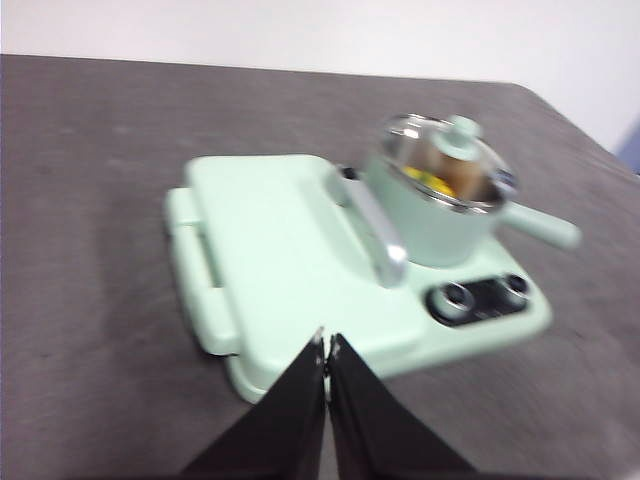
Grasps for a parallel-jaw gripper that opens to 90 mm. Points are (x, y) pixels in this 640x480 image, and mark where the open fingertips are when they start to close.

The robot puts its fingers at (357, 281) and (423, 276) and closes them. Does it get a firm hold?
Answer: No

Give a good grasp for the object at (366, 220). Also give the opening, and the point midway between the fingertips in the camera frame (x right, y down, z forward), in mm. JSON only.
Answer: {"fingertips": [[347, 248], [412, 263]], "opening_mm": 63, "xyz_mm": [48, 14, 416]}

